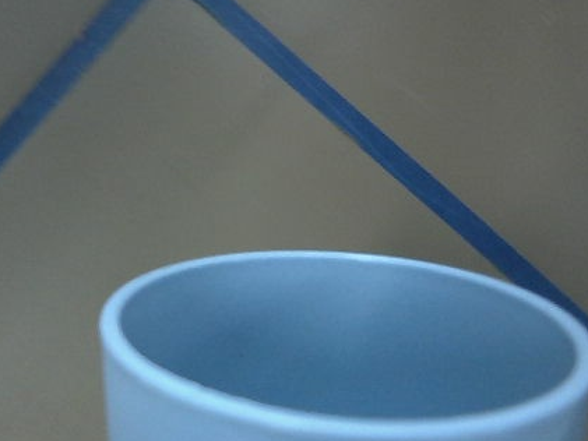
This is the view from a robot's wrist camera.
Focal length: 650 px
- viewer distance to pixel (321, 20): 24.1 cm
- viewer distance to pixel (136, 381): 9.9 cm
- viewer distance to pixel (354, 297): 14.1 cm
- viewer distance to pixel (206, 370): 13.8 cm
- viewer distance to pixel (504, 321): 15.3 cm
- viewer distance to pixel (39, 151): 22.2 cm
